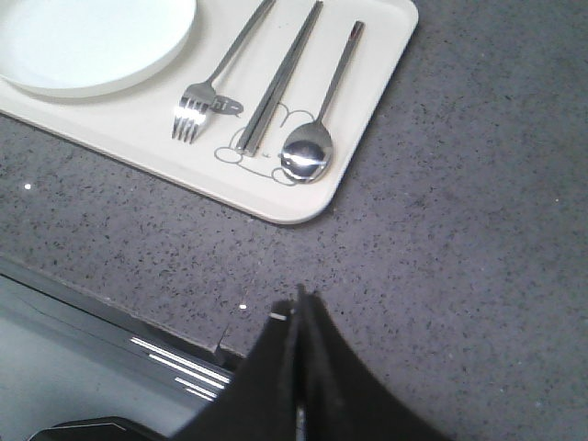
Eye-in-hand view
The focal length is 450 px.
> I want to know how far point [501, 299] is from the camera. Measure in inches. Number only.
11.2
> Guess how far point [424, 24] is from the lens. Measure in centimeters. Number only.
41.9
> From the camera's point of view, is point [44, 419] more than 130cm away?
nope
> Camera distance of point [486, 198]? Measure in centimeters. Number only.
32.3
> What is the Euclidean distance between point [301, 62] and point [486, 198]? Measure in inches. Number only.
7.4
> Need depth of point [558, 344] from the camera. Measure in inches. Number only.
10.7
